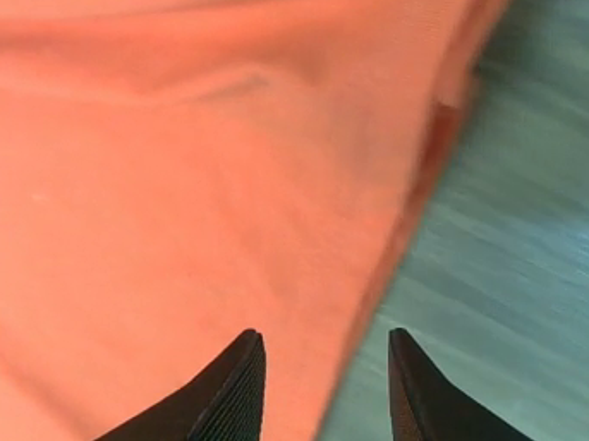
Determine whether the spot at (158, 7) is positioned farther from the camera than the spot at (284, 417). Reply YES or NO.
NO
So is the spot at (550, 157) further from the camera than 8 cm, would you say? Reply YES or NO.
YES
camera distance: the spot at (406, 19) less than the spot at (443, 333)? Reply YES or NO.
YES
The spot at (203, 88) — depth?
about 18.0 cm
